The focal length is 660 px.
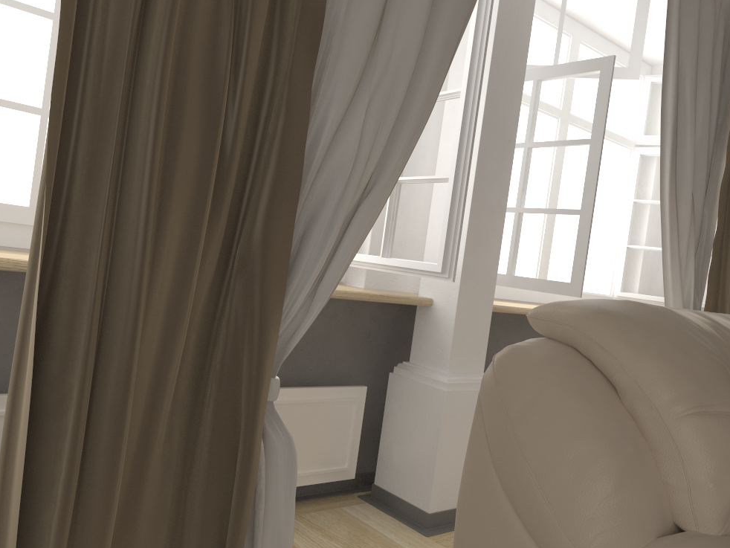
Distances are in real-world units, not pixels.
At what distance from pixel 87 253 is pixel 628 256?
11.5 ft

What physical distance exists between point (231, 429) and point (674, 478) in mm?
839

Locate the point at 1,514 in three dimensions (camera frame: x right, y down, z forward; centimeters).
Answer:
(-62, 41, 112)

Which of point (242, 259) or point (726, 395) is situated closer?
point (726, 395)

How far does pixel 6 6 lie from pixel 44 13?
0.31ft

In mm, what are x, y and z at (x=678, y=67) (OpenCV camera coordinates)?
(1163, -767, 2442)

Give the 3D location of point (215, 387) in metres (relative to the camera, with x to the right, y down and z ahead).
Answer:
(-0.31, 0.23, 1.36)

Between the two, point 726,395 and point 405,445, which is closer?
point 726,395

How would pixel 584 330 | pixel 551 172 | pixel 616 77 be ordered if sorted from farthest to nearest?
pixel 551 172
pixel 616 77
pixel 584 330

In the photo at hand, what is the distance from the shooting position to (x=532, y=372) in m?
1.26

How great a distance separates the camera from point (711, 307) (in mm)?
2728

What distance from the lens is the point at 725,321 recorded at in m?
1.52

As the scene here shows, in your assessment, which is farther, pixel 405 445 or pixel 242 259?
pixel 405 445

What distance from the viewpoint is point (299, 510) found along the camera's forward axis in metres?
2.34

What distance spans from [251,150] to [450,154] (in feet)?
3.96

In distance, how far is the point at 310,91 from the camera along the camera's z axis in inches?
54.4

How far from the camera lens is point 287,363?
2364 mm

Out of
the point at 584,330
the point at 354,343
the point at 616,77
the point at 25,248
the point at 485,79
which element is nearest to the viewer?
the point at 584,330

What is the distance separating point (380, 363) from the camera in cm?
265

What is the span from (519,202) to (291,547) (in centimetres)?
172

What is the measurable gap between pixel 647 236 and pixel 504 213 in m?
1.83

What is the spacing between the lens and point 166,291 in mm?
1229

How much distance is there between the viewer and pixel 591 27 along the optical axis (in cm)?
351
